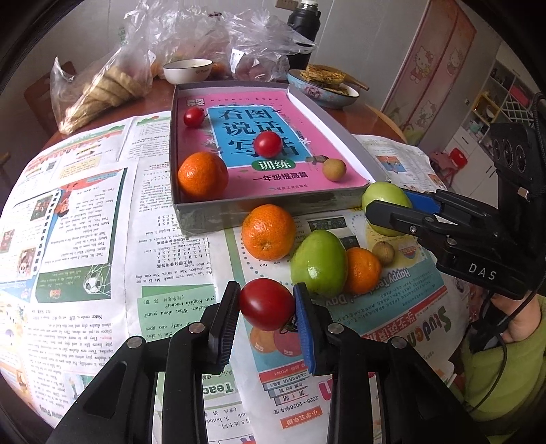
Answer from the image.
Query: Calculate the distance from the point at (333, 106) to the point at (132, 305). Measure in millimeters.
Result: They're about 505 millimeters apart.
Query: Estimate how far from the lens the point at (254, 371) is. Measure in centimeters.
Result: The camera is 12.1 centimeters from the point at (254, 371).
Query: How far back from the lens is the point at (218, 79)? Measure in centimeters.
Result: I'd estimate 40.9 centimeters.
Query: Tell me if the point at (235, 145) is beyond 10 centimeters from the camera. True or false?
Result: True.
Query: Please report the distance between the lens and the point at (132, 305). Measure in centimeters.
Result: The camera is 12.7 centimeters from the point at (132, 305).
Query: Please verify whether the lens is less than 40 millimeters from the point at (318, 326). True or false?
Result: False.
